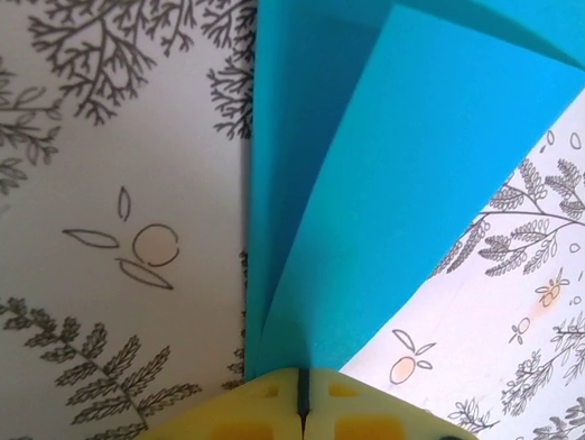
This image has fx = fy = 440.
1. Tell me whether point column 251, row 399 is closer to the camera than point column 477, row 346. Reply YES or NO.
YES
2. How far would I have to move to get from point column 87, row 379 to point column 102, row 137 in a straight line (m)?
Straight line: 0.039 m.
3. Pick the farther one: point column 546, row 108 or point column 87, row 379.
Point column 546, row 108 lies farther out.
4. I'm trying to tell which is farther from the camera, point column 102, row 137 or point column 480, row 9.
Point column 480, row 9 is further.
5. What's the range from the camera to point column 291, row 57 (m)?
0.072 m or so.
